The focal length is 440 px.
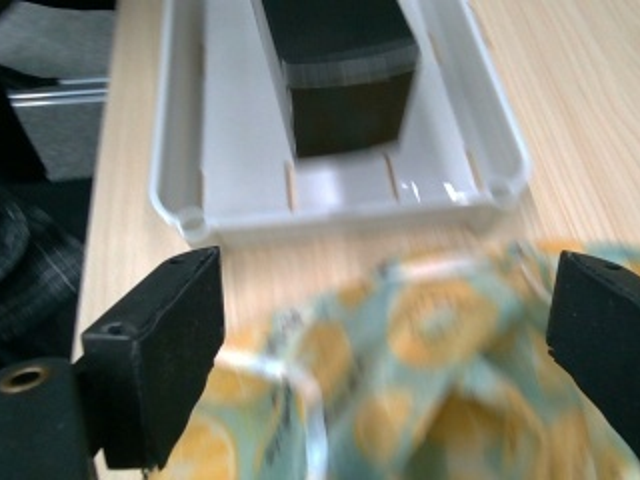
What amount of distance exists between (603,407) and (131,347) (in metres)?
0.08

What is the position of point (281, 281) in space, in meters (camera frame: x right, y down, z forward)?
(-0.022, 0.023, 0.247)

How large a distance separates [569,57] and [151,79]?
1.042 feet

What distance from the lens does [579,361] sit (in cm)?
8.4

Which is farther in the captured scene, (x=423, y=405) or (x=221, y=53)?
(x=221, y=53)

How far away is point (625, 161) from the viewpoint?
0.935ft

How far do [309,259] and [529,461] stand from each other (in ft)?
0.48

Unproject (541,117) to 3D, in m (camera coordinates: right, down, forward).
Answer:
(0.159, -0.088, 0.303)

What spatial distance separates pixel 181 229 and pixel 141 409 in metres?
0.16

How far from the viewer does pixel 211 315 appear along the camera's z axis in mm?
89

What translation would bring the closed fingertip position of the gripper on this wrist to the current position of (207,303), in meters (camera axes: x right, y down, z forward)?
(-0.037, 0.006, -0.025)

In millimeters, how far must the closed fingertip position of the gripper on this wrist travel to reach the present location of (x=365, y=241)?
146

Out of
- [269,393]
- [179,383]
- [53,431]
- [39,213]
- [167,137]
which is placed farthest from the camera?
[39,213]

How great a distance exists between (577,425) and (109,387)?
18.8cm

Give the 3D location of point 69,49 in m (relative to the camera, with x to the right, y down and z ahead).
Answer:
(-0.618, -0.472, 1.100)

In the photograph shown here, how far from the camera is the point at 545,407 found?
0.585 feet

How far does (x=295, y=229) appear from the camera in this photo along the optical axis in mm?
230

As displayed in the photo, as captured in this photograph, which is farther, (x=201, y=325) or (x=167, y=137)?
(x=167, y=137)

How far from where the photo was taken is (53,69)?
107.4 cm

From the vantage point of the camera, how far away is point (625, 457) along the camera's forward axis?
179 millimetres

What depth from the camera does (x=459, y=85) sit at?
1.006 feet

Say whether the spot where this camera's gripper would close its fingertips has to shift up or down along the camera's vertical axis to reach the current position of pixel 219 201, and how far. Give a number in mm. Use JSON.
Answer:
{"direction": "up", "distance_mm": 30}

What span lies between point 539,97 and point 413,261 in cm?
19.4

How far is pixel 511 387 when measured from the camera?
17.4 centimetres

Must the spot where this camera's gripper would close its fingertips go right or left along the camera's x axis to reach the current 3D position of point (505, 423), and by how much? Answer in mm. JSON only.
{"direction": "right", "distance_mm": 61}

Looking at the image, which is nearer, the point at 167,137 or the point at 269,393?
the point at 269,393

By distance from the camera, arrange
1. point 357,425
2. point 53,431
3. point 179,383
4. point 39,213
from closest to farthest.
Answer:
1. point 53,431
2. point 179,383
3. point 357,425
4. point 39,213
